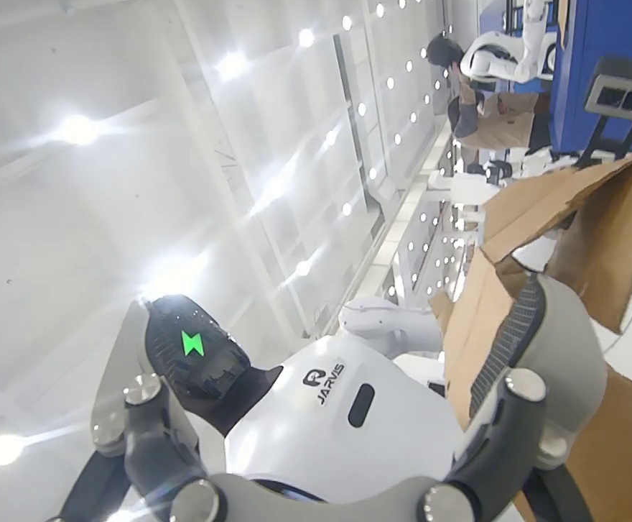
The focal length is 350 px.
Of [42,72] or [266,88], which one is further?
[266,88]

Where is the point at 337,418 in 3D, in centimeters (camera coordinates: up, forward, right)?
(-20.7, 44.6, 3.5)

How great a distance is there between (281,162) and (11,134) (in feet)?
10.507

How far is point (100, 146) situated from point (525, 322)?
427.4cm

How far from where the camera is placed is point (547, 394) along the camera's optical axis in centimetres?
7.7

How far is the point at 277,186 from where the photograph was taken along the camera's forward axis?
17.012 ft

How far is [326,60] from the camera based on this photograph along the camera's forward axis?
227.07 inches

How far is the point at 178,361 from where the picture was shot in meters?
0.572

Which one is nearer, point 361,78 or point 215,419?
point 215,419

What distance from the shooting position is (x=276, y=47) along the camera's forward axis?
5.026 m

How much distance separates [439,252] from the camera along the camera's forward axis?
6879 millimetres

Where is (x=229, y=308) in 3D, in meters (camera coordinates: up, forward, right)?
(-0.624, 4.651, -1.096)

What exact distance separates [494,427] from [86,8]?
4.766 metres

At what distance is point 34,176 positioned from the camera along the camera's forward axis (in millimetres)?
3151

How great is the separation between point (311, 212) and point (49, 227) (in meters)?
3.602

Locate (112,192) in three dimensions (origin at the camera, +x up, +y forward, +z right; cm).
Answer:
(73.7, 363.1, -212.0)

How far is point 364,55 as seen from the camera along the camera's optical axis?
21.197 ft

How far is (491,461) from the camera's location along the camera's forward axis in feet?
0.219

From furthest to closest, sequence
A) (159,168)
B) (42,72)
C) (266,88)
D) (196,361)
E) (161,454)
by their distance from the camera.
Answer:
(266,88) > (159,168) > (42,72) > (196,361) > (161,454)

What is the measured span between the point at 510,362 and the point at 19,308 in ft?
13.699

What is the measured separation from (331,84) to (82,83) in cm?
386.6

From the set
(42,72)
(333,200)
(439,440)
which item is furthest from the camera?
(333,200)

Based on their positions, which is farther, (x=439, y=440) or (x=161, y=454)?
(x=439, y=440)
